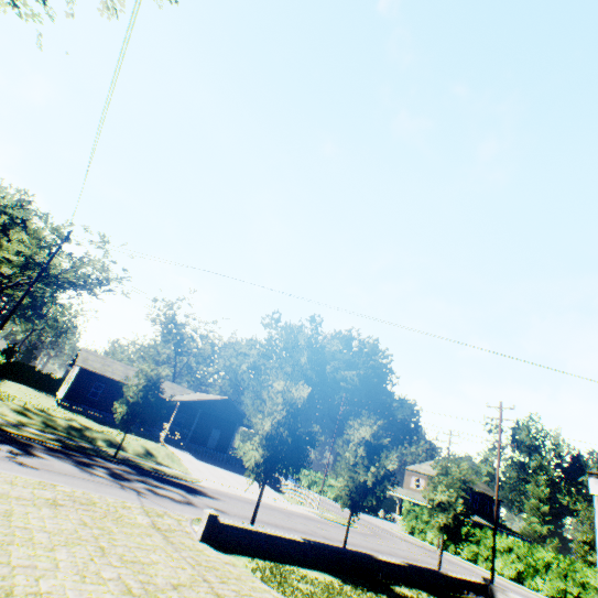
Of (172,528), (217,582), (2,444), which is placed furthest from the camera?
(2,444)

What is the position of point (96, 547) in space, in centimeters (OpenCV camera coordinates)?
(-468, 572, 839)

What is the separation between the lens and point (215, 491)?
24.6 metres

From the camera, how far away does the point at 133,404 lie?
23.9 metres

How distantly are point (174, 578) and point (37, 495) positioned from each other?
6733 mm

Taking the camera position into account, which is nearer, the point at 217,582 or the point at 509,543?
the point at 217,582

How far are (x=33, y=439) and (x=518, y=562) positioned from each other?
135 ft

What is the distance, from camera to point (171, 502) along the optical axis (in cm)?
1706

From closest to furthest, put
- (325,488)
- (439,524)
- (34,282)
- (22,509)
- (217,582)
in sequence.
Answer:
(217,582) → (22,509) → (34,282) → (439,524) → (325,488)

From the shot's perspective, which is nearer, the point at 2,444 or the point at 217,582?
the point at 217,582

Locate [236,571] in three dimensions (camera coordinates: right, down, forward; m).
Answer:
(-1.76, 7.52, 10.18)

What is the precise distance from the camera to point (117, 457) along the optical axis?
77.0ft

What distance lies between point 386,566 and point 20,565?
54.3ft

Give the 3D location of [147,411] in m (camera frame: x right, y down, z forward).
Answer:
(-10.19, 7.48, 23.87)

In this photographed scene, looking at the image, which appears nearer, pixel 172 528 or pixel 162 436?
pixel 172 528

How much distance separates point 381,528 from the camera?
4022 cm

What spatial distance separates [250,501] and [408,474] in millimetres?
43122

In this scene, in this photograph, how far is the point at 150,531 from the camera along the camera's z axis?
1195cm

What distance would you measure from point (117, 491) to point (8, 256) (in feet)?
73.2

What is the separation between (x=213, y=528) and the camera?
13068mm

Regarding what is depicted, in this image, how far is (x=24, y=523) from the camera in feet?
28.1

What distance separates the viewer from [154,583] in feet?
23.8

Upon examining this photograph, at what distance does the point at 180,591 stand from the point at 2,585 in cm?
318
